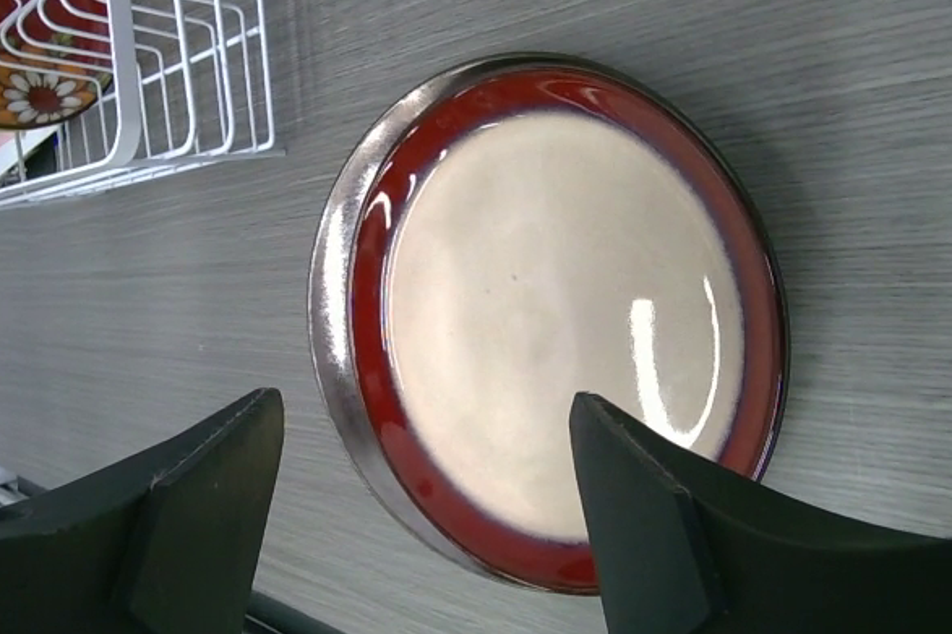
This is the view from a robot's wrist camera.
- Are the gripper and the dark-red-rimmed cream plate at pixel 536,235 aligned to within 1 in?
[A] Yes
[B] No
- [B] No
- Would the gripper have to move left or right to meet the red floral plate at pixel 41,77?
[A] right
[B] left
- [B] left
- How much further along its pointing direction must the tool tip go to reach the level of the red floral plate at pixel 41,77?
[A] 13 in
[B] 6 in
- [A] 13 in
